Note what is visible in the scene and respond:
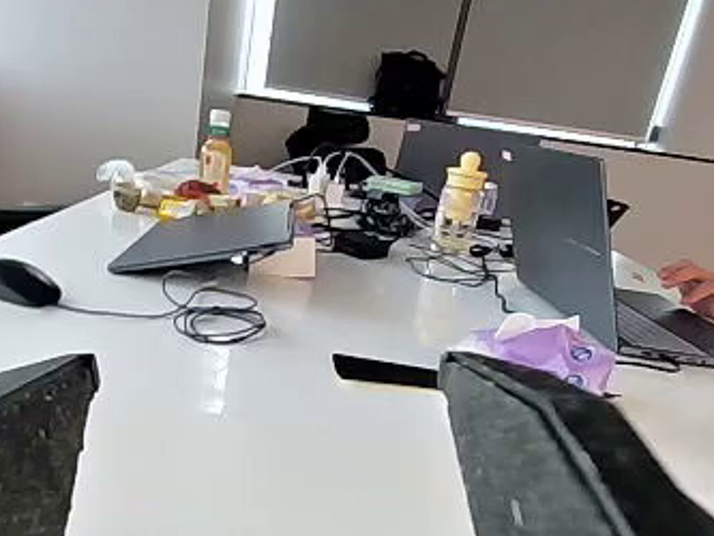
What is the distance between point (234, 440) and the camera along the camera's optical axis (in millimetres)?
452

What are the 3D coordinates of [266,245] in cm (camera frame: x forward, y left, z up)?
(79.3, 11.0, 2.7)

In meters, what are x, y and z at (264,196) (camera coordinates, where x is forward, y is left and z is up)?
(1.269, 0.180, 0.139)

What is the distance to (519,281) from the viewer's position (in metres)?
1.10

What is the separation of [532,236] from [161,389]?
0.67 meters

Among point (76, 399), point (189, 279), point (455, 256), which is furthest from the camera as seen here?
point (455, 256)

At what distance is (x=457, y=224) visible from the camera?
1.24 metres

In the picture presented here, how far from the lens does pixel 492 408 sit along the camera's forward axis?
8.4cm

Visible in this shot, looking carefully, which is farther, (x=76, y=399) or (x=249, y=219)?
(x=249, y=219)

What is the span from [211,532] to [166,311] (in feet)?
1.21

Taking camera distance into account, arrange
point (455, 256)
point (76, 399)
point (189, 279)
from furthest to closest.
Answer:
point (455, 256) → point (189, 279) → point (76, 399)

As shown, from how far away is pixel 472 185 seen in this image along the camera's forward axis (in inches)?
48.07

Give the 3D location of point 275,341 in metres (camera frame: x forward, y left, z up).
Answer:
(0.659, 0.083, -0.076)

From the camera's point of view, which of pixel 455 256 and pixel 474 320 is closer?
pixel 474 320

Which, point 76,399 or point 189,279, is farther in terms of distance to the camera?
point 189,279

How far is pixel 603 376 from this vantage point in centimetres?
62.8

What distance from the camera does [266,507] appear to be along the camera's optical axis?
382 millimetres

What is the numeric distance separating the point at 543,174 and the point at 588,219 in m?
0.15

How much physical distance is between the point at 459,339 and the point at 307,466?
0.38 metres

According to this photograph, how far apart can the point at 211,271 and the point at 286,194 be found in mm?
507

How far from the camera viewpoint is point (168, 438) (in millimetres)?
432

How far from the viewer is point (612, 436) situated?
0.07m

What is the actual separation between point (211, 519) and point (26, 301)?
1.225 ft
